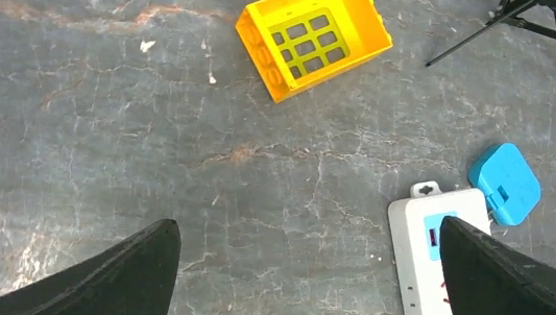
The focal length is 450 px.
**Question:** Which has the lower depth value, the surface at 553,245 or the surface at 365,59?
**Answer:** surface at 365,59

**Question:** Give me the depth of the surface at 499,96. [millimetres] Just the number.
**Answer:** 415

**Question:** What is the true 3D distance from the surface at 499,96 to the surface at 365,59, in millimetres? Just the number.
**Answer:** 160

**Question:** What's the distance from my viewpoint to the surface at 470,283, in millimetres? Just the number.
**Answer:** 115

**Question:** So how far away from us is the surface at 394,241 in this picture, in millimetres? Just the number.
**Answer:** 346

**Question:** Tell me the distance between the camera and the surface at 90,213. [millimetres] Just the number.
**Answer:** 284

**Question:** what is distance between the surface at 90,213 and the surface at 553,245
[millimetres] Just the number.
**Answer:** 403

